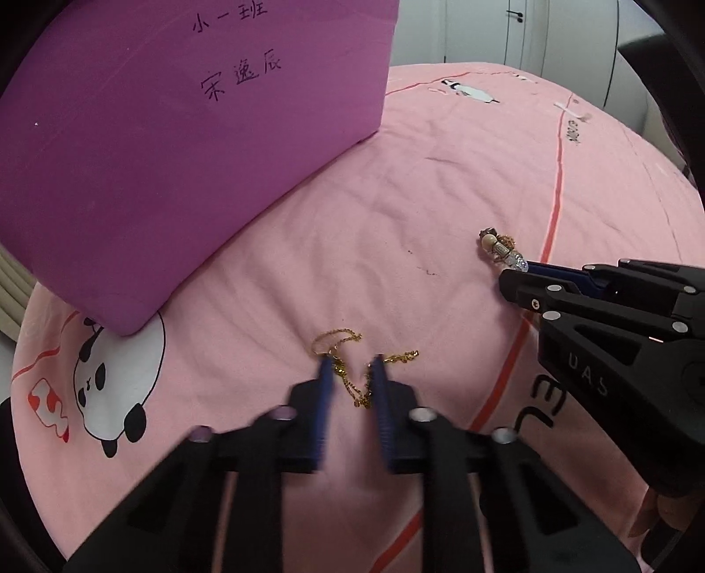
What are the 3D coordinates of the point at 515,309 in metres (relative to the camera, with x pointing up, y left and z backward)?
(-0.008, -0.090, -0.131)

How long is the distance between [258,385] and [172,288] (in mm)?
83

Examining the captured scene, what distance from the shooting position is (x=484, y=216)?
0.168m

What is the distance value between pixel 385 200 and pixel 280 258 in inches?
3.22

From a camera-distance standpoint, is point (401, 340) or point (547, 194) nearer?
point (401, 340)

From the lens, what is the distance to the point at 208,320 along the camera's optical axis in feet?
0.429

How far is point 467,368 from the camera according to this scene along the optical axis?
0.116 meters

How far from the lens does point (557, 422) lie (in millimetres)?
95

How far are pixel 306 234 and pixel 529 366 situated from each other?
14.8 cm

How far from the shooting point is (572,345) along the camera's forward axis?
0.062 metres

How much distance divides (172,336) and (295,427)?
0.326ft

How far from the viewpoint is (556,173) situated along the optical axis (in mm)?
205

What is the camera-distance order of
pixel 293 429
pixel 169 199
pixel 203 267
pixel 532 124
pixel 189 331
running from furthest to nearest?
1. pixel 532 124
2. pixel 203 267
3. pixel 189 331
4. pixel 169 199
5. pixel 293 429

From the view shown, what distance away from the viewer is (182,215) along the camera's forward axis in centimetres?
11.4

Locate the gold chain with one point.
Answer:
[339,366]

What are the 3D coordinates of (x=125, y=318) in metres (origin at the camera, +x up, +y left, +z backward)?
(-0.013, 0.129, -0.112)

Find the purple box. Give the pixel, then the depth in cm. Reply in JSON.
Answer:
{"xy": [176, 154], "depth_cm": 9.0}

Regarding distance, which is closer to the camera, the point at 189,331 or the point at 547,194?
the point at 189,331

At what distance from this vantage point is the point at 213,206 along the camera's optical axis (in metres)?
0.129
